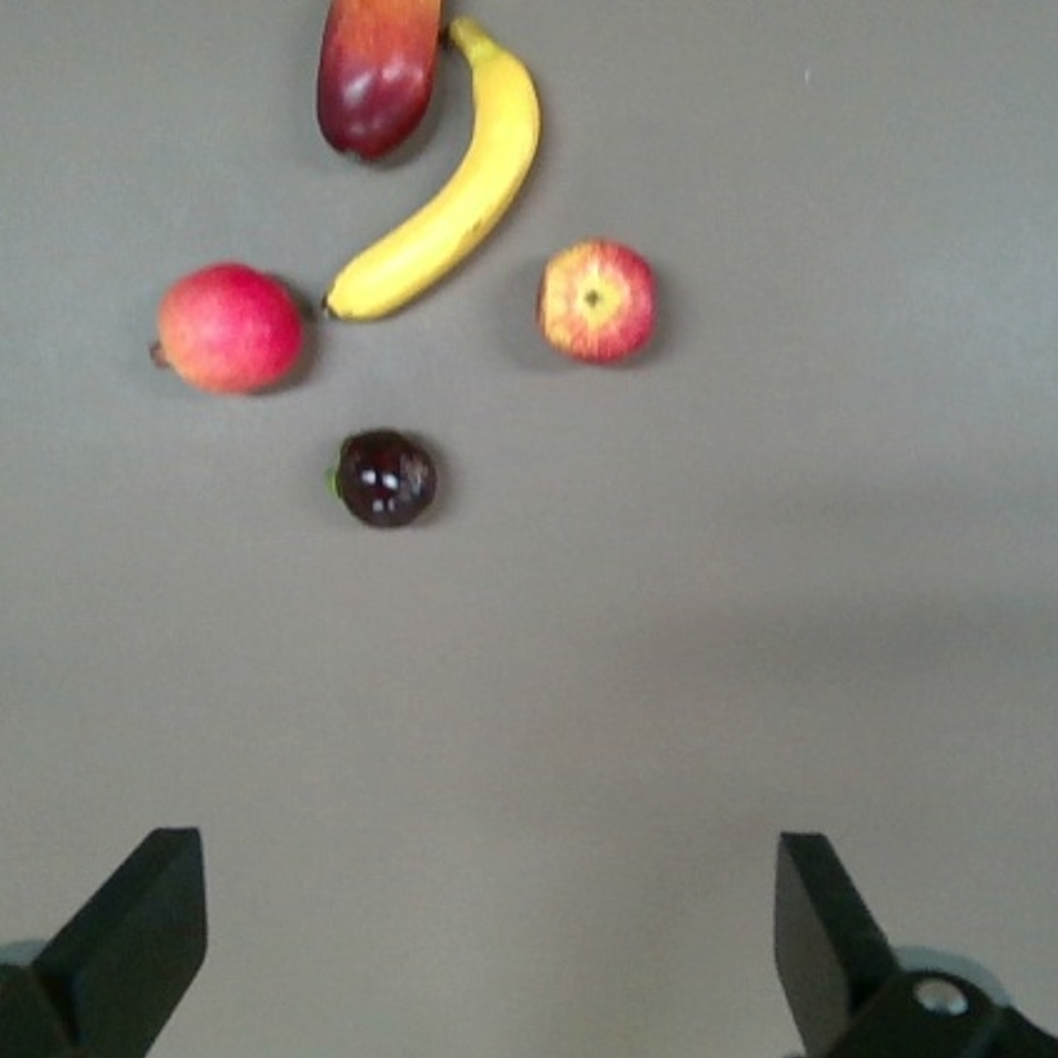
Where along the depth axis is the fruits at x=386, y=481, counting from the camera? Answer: The depth is 56.6 cm.
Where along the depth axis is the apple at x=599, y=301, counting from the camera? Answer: The depth is 53.9 cm.
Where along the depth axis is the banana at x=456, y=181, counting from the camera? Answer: The depth is 55.8 cm.
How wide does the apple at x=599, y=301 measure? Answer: It's about 6.6 cm across.
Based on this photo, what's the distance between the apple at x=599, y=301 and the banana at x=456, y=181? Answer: About 11.1 cm.
